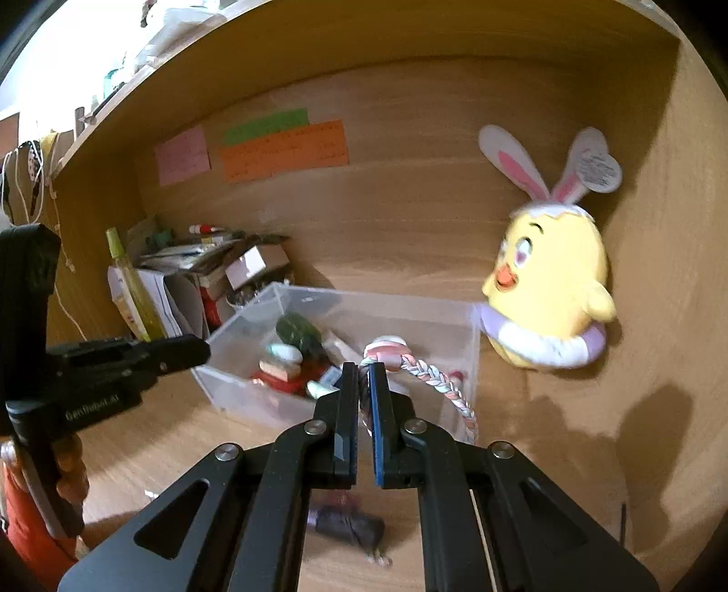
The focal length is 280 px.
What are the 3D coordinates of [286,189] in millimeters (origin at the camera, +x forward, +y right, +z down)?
(382, -107, -167)

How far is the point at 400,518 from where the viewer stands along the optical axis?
16.7 cm

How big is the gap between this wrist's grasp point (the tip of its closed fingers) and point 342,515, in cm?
11.6

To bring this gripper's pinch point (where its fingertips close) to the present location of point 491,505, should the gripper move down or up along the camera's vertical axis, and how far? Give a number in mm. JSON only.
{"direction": "down", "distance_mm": 17}

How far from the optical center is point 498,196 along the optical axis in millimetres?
310

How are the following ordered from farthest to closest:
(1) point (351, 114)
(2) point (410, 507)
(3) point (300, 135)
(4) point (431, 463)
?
(3) point (300, 135)
(1) point (351, 114)
(2) point (410, 507)
(4) point (431, 463)

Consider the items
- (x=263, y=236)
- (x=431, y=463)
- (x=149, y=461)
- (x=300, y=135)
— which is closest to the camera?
(x=431, y=463)

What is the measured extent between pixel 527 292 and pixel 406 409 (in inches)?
7.75

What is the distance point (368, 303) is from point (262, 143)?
28.3 centimetres

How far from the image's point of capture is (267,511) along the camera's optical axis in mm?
46

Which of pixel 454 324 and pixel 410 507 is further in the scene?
pixel 454 324

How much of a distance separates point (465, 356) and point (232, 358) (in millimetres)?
268

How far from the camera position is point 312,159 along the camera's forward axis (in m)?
0.349

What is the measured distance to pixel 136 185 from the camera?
1.394 ft

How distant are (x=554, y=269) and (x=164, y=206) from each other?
640 mm

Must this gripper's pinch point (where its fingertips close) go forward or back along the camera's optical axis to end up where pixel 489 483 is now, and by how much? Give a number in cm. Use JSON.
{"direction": "back", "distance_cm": 6.9}

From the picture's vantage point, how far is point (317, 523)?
152mm

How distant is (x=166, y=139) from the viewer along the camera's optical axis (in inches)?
14.43

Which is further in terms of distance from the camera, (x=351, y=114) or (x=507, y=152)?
(x=351, y=114)

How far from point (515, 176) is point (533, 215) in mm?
71

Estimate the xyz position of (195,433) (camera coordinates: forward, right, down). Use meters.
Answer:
(0.250, -0.182, 0.145)

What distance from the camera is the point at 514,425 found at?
220 mm

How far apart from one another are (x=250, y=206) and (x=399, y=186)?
0.237 m

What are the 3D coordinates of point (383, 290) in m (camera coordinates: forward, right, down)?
(0.427, 0.038, -0.018)

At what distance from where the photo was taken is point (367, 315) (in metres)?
0.328

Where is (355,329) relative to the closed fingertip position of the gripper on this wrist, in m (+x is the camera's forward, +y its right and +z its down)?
(0.217, -0.005, -0.003)

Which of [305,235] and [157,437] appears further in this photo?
[305,235]
